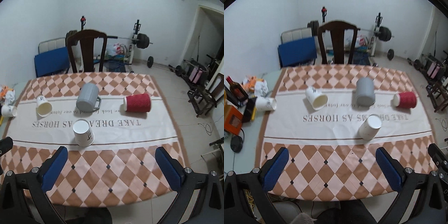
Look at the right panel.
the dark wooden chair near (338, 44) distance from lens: 91.6 cm
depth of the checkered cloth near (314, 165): 31.5 cm
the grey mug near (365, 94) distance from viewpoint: 38.8 cm
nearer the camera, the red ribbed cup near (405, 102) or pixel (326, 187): Pixel (326, 187)
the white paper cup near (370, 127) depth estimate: 30.9 cm
